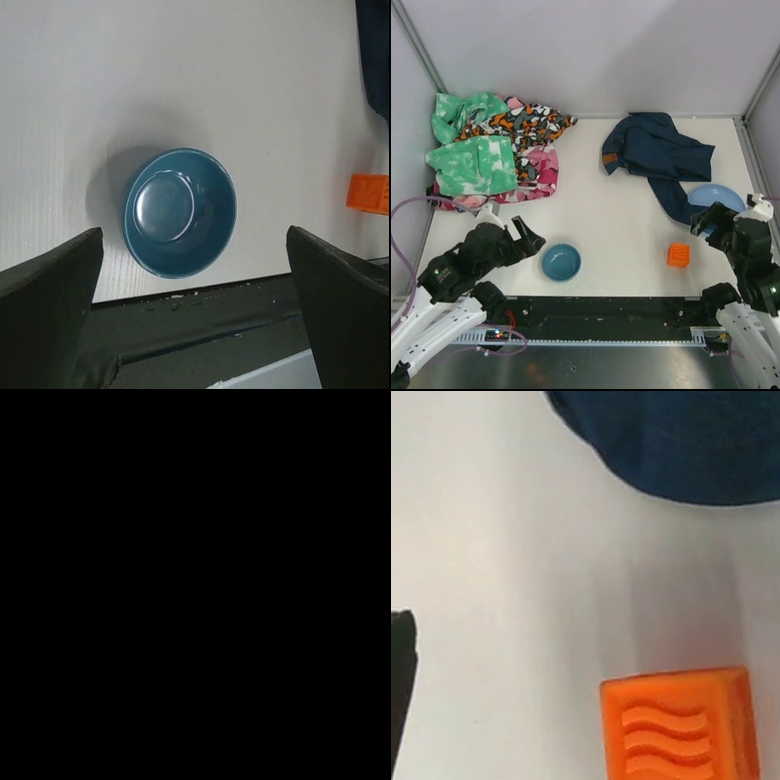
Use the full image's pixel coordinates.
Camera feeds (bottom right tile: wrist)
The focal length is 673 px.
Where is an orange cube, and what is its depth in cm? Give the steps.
Pixel: (678, 739)
Opposite edges: (605, 751), (755, 737)
Span in pixels = sqrt((755 - 605)**2 + (751 - 737)**2) = 151 px
Physical span ~ 6.6 cm
Depth = focal length * physical span / span in pixels = 673 * 6.6 / 151 = 29.4 cm
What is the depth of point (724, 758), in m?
0.265
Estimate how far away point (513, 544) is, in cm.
36.7
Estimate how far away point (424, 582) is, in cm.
38.6
